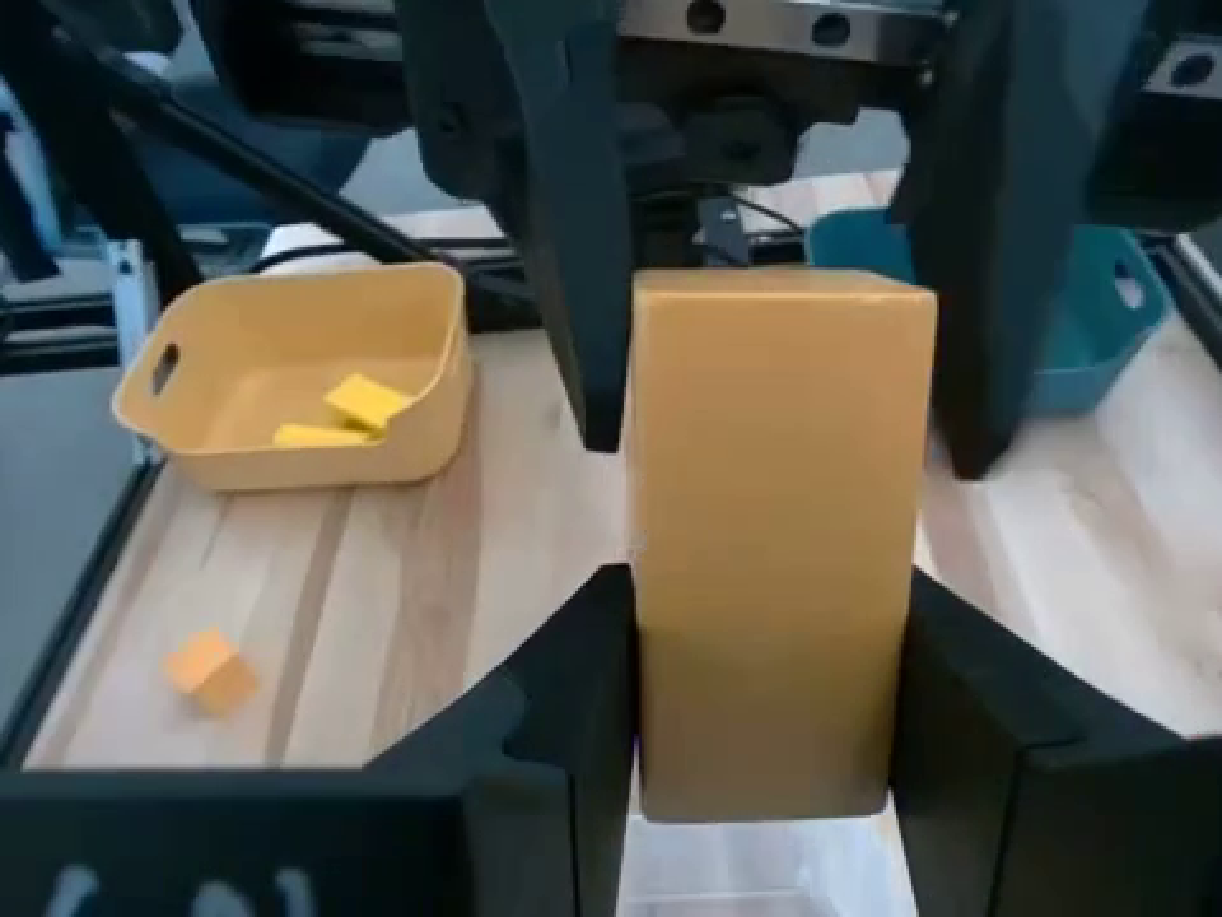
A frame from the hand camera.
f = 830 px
[request] The yellow-orange block near (x=215, y=676) — how wide is it in reality in millimetres?
[reply] 40 millimetres
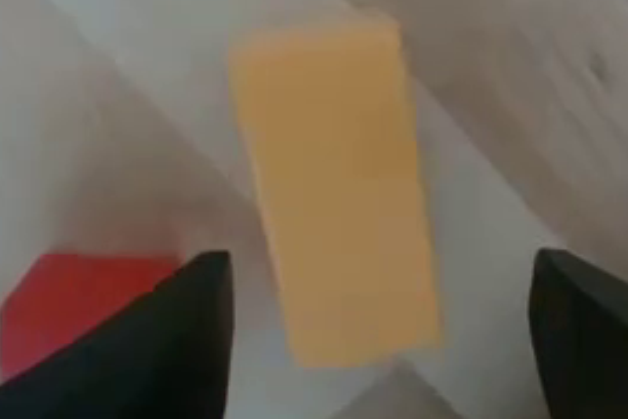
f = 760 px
[request] The orange block near (x=321, y=76) — how wide is it in reality in millimetres?
[reply] 29 millimetres
